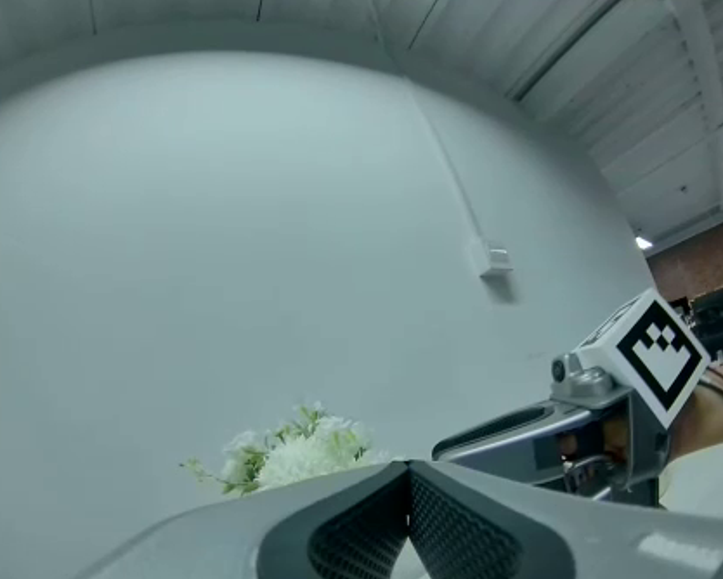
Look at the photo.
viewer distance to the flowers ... 6 in
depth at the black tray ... black tray not found
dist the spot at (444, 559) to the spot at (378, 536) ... 1 in
